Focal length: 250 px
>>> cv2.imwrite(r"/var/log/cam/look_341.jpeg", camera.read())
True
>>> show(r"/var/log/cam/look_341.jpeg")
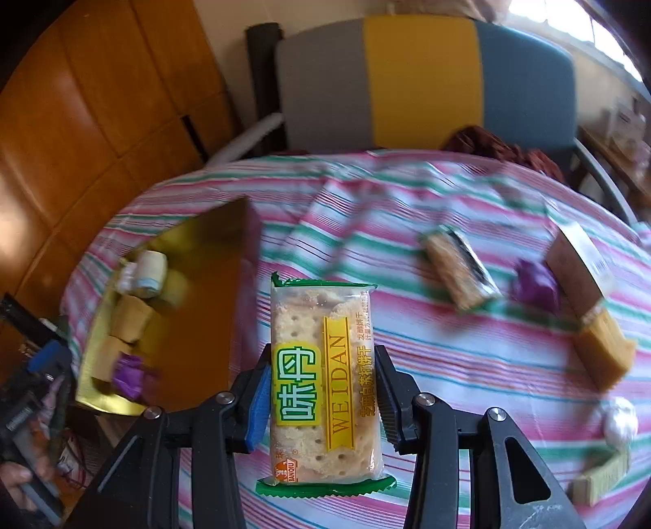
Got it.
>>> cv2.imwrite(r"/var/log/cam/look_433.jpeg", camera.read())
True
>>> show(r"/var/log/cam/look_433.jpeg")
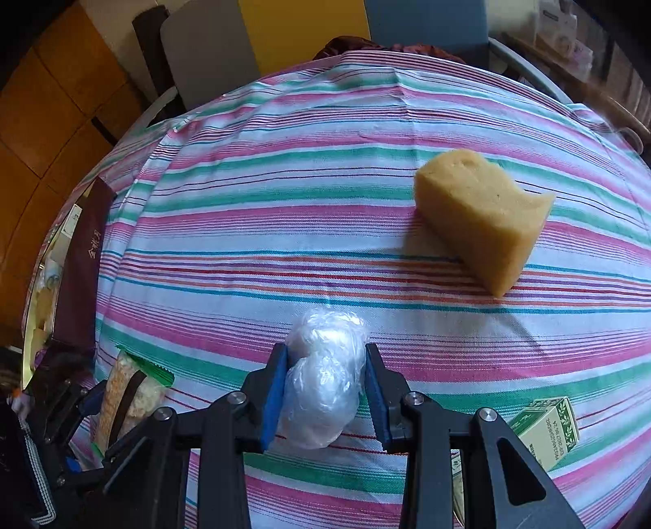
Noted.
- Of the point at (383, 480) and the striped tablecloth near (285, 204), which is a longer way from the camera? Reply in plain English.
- For the point at (383, 480) versus the striped tablecloth near (285, 204), the deeper object is the striped tablecloth near (285, 204).
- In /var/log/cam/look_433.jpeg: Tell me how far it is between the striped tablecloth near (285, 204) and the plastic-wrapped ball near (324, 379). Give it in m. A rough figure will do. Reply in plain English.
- Between the striped tablecloth near (285, 204) and the plastic-wrapped ball near (324, 379), the distance is 0.13 m.
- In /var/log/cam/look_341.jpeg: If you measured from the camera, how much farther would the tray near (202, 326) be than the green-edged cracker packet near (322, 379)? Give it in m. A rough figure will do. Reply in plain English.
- The tray near (202, 326) is more remote from the camera than the green-edged cracker packet near (322, 379) by 0.17 m.
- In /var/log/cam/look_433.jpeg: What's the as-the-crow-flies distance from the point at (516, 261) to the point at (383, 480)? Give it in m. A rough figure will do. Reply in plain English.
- Between the point at (516, 261) and the point at (383, 480), the distance is 0.13 m.
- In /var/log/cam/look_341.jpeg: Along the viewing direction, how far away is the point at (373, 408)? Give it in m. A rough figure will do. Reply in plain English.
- Along the camera's viewing axis, the point at (373, 408) is 0.09 m out.
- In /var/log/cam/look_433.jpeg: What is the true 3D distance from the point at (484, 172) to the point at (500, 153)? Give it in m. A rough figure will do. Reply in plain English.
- The distance from the point at (484, 172) to the point at (500, 153) is 0.10 m.
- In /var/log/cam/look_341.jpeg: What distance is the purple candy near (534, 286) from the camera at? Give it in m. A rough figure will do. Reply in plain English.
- The z-distance from the camera to the purple candy near (534, 286) is 0.19 m.
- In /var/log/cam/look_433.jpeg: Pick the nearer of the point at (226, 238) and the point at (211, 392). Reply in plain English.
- Between the point at (226, 238) and the point at (211, 392), the one that comes first in depth is the point at (211, 392).
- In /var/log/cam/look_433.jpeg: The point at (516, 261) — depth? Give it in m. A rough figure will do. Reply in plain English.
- Relative to the camera, the point at (516, 261) sits at a depth of 0.09 m.
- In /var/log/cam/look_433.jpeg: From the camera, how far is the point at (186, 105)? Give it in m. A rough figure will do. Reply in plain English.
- The depth of the point at (186, 105) is 0.70 m.
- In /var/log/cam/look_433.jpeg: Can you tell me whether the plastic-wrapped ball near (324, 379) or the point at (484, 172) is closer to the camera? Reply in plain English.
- Comparing the plastic-wrapped ball near (324, 379) and the point at (484, 172), the smaller distance from the camera belongs to the plastic-wrapped ball near (324, 379).
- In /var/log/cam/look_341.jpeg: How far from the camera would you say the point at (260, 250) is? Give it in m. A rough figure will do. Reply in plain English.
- Along the camera's viewing axis, the point at (260, 250) is 0.30 m out.
